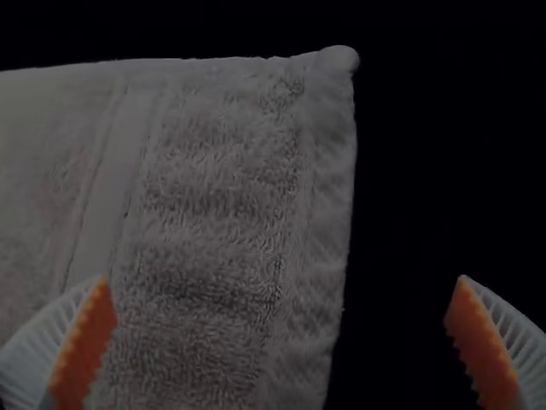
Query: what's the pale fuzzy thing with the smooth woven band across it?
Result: It's a terry cloth towel.
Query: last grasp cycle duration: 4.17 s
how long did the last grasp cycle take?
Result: The last grasp cycle took 4.17 s.
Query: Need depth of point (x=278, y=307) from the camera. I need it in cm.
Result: 12.1
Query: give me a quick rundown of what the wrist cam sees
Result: A pale terry cloth towel lies on a very dark surface, filling much of the left side of the view. The gripper's two fingers, whitish and ribbed with orange pads, show at the lower left and lower right. The scene is dimly lit.
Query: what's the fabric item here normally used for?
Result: drying things off
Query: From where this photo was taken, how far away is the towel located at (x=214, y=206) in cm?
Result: 13.5
